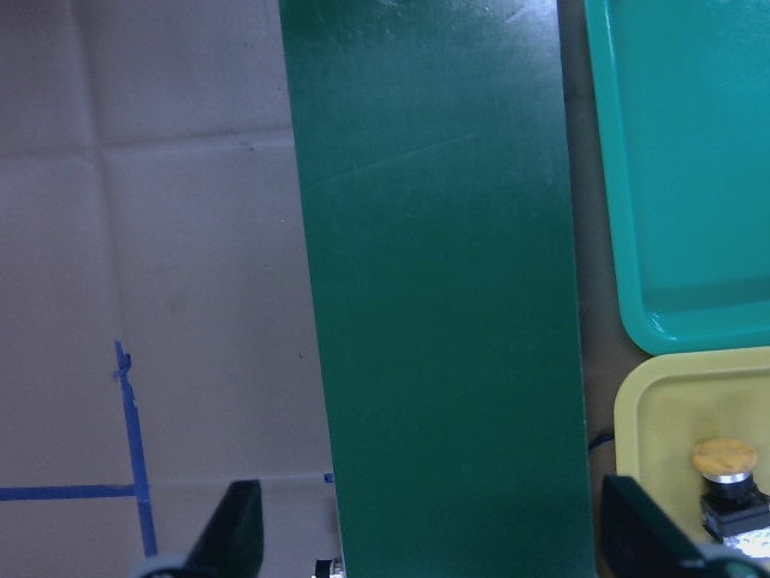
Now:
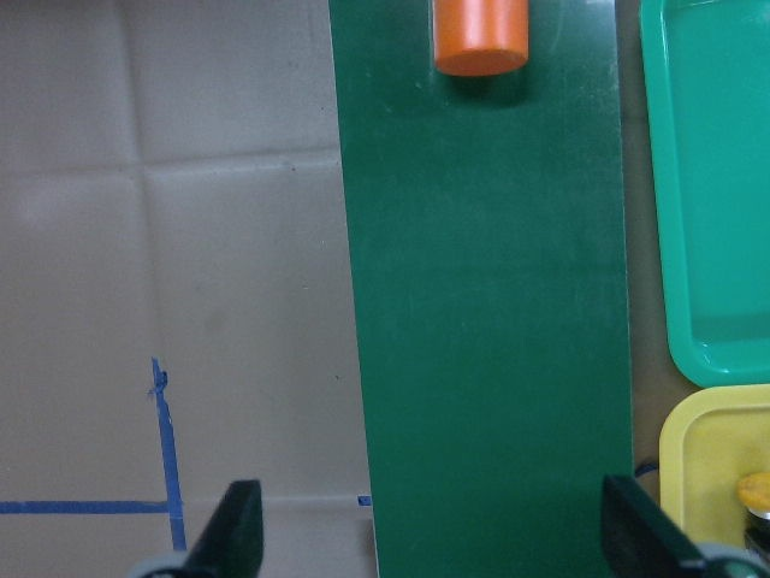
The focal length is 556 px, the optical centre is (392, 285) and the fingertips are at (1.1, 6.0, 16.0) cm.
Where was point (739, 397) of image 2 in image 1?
[690, 365]
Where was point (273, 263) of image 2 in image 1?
[234, 243]
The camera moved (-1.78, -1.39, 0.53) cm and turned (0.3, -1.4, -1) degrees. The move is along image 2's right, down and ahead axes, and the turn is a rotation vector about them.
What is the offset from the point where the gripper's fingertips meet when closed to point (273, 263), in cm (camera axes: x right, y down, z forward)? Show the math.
Match in image 1: (234, 243)
Lens distortion: small
Without the rotation = (234, 243) rotated by (-0.3, 1.4, 1) degrees = (249, 244)
Disparity in x = 249 - 273 = -24 px
Pixels from centre = 249 - 392 = -143 px
Depth = (focal length * move right - pixels from centre * move ahead) / disparity = (556 * (-1.78) - (-143) * 0.53) / (-24) = (-989.68 - (-75.79)) / (-24) = -913.89 / (-24) = 38.1 cm
Right of the camera = (x - centre x) * depth / focal length = (273 - 392) * 38.1 / 556 = -8.2 cm
Down from the camera = (y - centre y) * depth / focal length = (263 - 285) * 38.1 / 556 = -1.5 cm
Offset = (right, down, depth) - fingertips = (-8.2, -1.5, 38.1) - (1.1, 6.0, 16.0) = (-9.3, -7.5, 22.1) cm
Would the fingertips close on that exact spot? no
